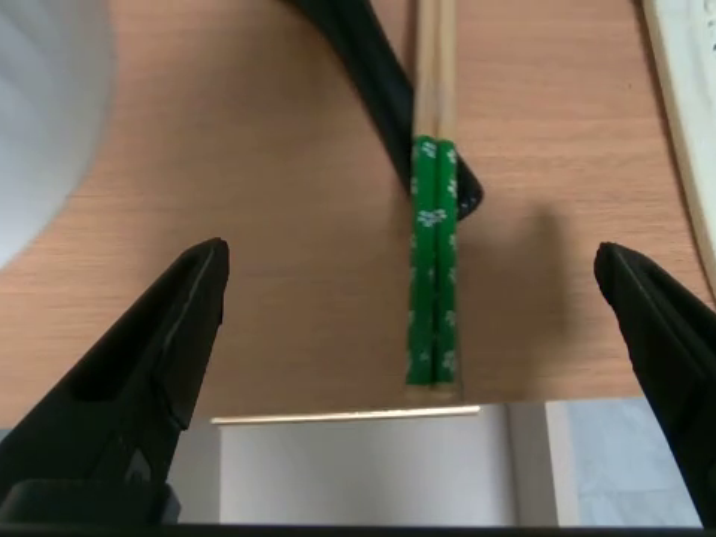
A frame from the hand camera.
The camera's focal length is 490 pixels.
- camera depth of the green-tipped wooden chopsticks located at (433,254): 15 cm.
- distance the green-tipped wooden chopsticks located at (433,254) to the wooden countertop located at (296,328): 5 cm.
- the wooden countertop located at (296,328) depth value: 16 cm.
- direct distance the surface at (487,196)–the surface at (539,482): 38 cm.
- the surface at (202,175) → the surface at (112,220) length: 3 cm.
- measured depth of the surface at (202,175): 17 cm.
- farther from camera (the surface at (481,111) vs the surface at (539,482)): The surface at (539,482).
